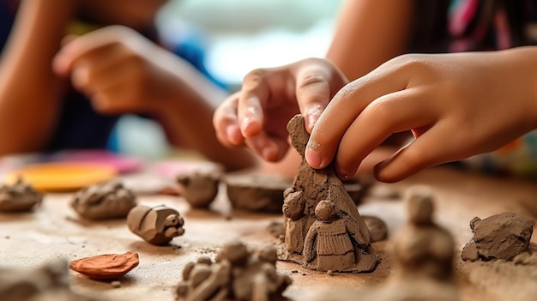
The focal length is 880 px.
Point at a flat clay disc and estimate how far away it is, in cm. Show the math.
Position in the image: (105, 265)
Edge pixels: (69, 267), (139, 261)
Apparent size = √((139 − 69)² + (267 − 261)²) = 70 px
Actual size ≈ 3.4 cm
Distance from the camera = focal length × actual size / apparent size = 880 × 3.4 / 70 = 42.7 cm
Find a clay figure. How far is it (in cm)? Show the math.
Position in the image: (307, 204)
Edge pixels: (288, 123), (350, 271)
Apparent size = √((350 − 288)² + (271 − 123)²) = 160 px
Actual size ≈ 8.2 cm
Distance from the camera = focal length × actual size / apparent size = 880 × 8.2 / 160 = 45.1 cm
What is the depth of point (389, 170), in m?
0.453
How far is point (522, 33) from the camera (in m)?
0.658
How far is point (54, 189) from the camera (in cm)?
63.4
